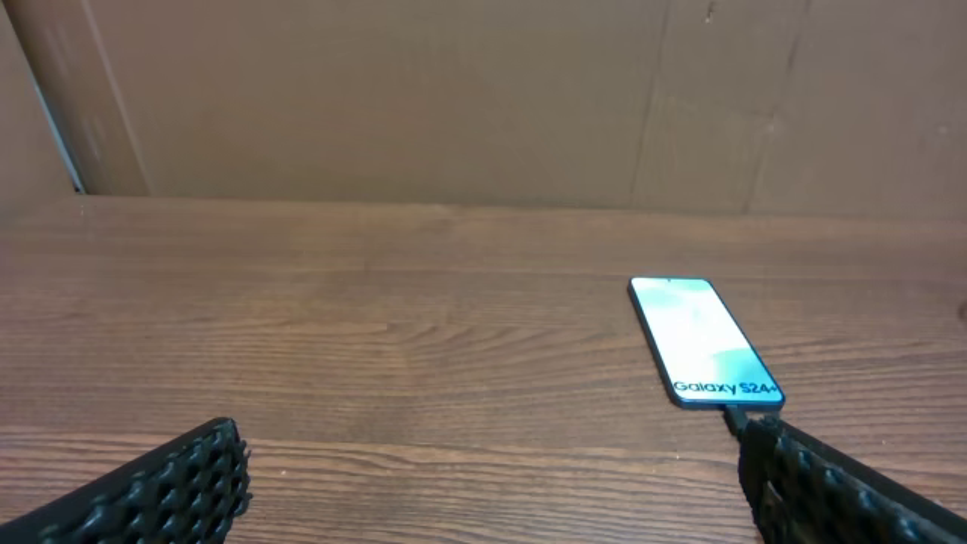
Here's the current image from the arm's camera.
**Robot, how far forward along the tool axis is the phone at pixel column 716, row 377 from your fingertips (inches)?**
About 8.1 inches.

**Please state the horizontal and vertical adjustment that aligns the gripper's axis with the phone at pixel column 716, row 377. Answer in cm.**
16.4 centimetres right; 14.5 centimetres down.

